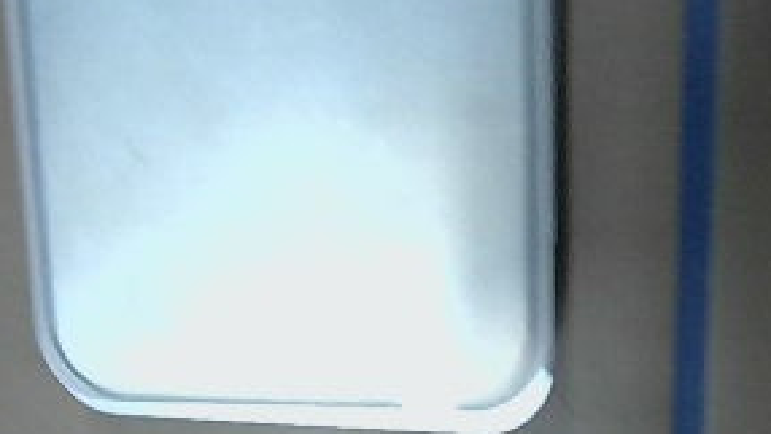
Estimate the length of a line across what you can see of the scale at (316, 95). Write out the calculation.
Physical span ~ 15.3 cm
Edge pixels: (17, 95), (556, 95)
Apparent span = 556 - 17 = 539 px
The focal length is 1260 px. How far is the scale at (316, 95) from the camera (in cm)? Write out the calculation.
Depth = focal length * physical span / apparent span = 1260 * 15.3 / 539 = 35.8 cm
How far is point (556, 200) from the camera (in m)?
0.374
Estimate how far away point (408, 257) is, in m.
0.369
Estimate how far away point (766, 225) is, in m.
0.376
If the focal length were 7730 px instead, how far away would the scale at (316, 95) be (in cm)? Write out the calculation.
Depth = focal length * physical span / apparent span = 7730 * 15.3 / 539 = 219.4 cm
